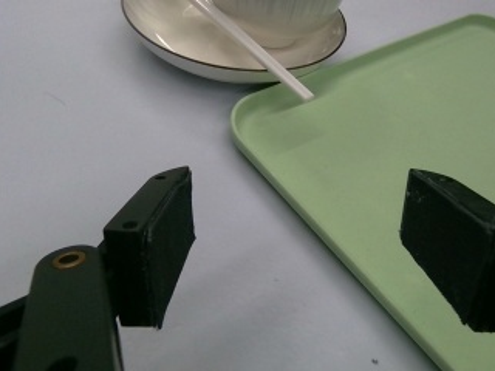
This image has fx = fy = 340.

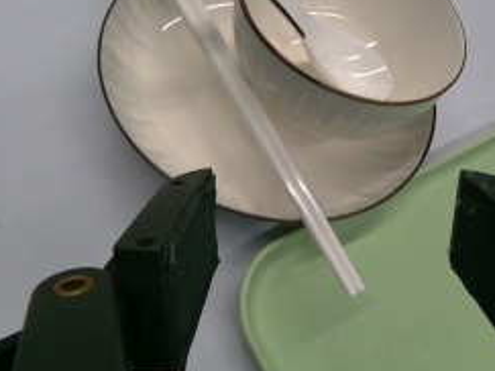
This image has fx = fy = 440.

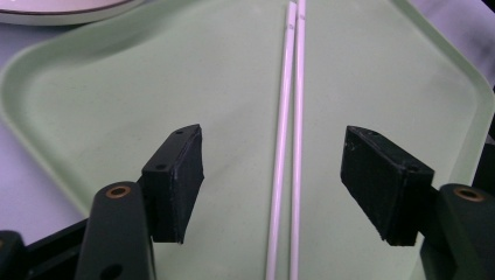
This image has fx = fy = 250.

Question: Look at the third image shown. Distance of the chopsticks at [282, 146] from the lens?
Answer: 0.177 meters

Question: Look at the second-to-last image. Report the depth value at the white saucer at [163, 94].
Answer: 0.246 meters

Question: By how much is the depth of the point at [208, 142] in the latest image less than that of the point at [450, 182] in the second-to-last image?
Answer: 0.096 meters

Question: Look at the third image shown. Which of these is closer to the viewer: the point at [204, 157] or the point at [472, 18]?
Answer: the point at [204, 157]

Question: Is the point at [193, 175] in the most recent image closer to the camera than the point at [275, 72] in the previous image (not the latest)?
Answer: yes

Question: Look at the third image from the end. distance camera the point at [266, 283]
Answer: 0.170 meters

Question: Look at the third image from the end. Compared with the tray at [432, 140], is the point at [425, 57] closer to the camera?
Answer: no

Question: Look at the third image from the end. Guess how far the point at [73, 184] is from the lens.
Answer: 0.194 meters

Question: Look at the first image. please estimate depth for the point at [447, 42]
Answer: 0.340 meters

